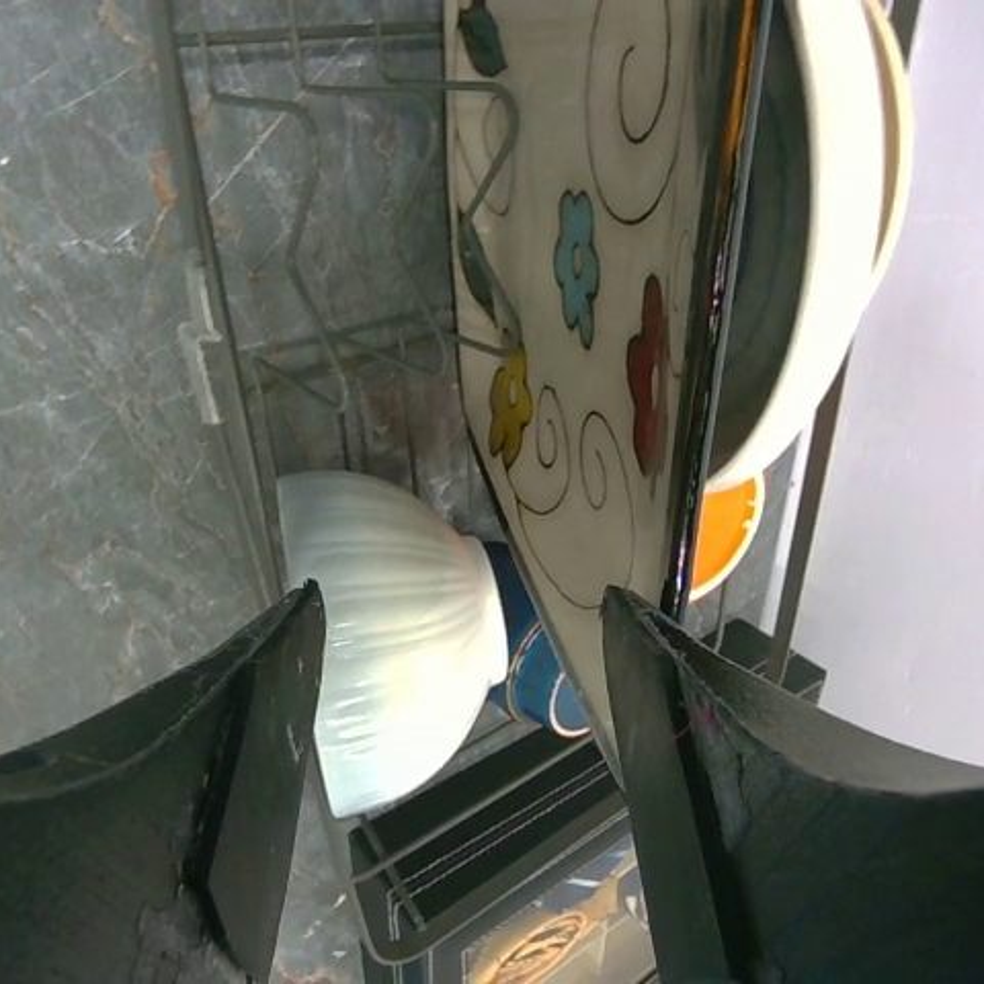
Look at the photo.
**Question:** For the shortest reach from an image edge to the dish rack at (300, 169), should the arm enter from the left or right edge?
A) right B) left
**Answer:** B

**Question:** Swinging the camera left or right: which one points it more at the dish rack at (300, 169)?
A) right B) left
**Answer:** B

